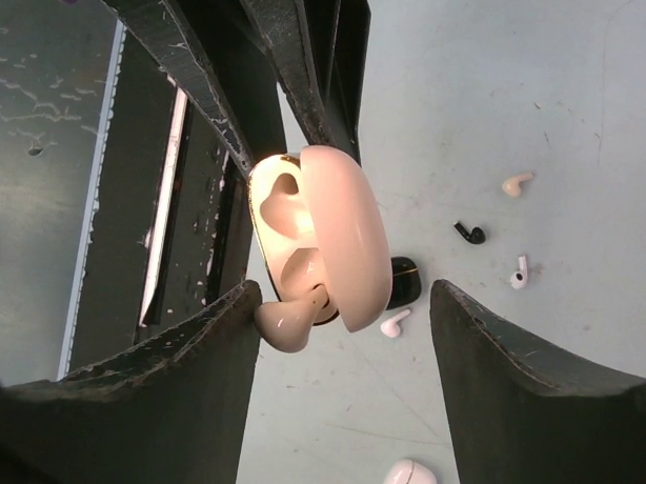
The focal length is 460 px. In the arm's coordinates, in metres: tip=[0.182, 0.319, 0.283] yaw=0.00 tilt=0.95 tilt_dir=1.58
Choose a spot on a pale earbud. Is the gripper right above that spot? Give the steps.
Pale earbud: at (285, 318)
Spot straight below the gripper: (344, 289)
Offset right in the picture ≈ -0.016 m
Offset up in the picture ≈ -0.006 m
Picture right, in the arm's axes = (cos(yaw), sin(yaw)) = (cos(0.00), sin(0.00)) = (1.000, 0.000)
Picture up, in the arm's axes = (-sin(yaw), cos(yaw)) = (0.000, 1.000)
Move = offset right × picture right + offset up × picture up = -0.016 × (1.000, 0.000) + (-0.006) × (0.000, 1.000) = (-0.016, -0.006) m
Goal = tip + move = (0.182, 0.319) + (-0.016, -0.006) = (0.166, 0.313) m
Length of the move = √((-0.016)² + (-0.006)²) = 0.017 m
Lined up (within 0.02 m)? 0.017 < 0.02, so yes
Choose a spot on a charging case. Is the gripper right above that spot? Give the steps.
Charging case: at (314, 203)
Spot straight below the gripper: (344, 289)
Offset right in the picture ≈ -0.006 m
Offset up in the picture ≈ 0.024 m
Picture right, in the arm's axes = (cos(yaw), sin(yaw)) = (cos(0.00), sin(0.00)) = (1.000, 0.000)
Picture up, in the arm's axes = (-sin(yaw), cos(yaw)) = (0.000, 1.000)
Move = offset right × picture right + offset up × picture up = -0.006 × (1.000, 0.000) + 0.024 × (0.000, 1.000) = (-0.006, 0.024) m
Goal = tip + move = (0.182, 0.319) + (-0.006, 0.024) = (0.176, 0.343) m
Length of the move = √((-0.006)² + 0.024²) = 0.025 m
Lined up (within 0.02 m)? 0.025 ≥ 0.02, so no
